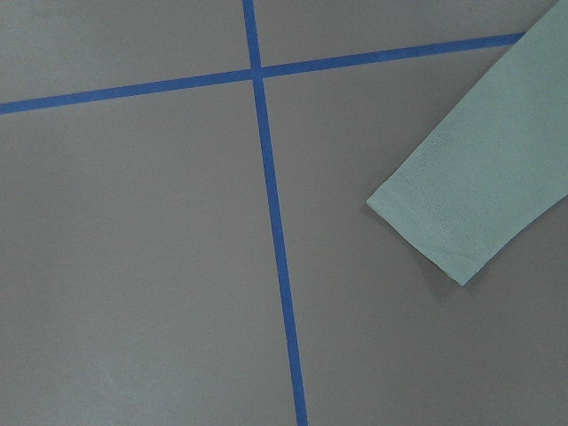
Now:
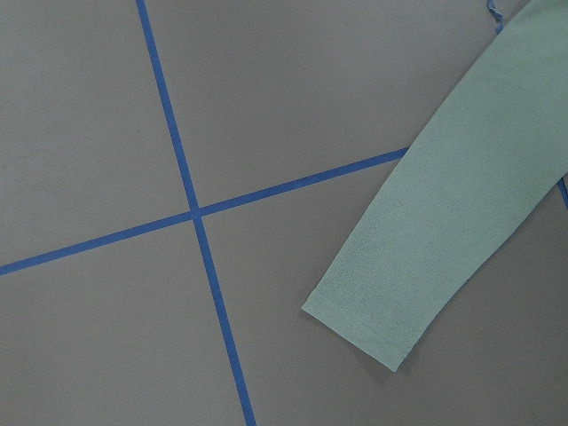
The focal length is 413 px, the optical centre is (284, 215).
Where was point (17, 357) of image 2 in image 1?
[32, 207]
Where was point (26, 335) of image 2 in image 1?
[44, 184]
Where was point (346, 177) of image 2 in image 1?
[443, 57]
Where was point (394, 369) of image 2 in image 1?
[462, 283]
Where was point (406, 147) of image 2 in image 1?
[521, 34]
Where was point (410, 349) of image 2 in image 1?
[481, 265]
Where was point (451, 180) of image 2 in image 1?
[566, 80]
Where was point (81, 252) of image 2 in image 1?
[116, 98]
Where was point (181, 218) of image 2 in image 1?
[239, 76]
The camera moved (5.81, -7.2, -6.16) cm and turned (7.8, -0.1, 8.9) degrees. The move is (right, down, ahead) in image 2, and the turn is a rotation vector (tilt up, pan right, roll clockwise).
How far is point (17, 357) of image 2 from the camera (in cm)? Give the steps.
Match in image 1: (32, 207)
Lens distortion: small
Corrected for the turn = (32, 207) rotated by (-7.8, 0.1, -8.9) degrees = (36, 303)
Shift in y = 303 - 357 = -54 px
Pixels from centre = 303 - 215 = 88 px
Depth = (focal length * move down - pixels from centre * move ahead) / shift = (413 * (-7.2) - 88 * (-6.16)) / (-54) = (-2973.6 - (-542.08)) / (-54) = -2431.52 / (-54) = 45.0 cm
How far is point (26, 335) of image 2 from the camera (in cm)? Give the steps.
Match in image 1: (44, 184)
Lens distortion: small
Corrected for the turn = (44, 184) rotated by (-7.8, 0.1, -8.9) degrees = (46, 278)
Shift in y = 278 - 335 = -57 px
Pixels from centre = 278 - 215 = 63 px
Depth = (focal length * move down - pixels from centre * move ahead) / shift = (413 * (-7.2) - 63 * (-6.16)) / (-57) = (-2973.6 - (-388.08)) / (-57) = -2585.52 / (-57) = 45.4 cm
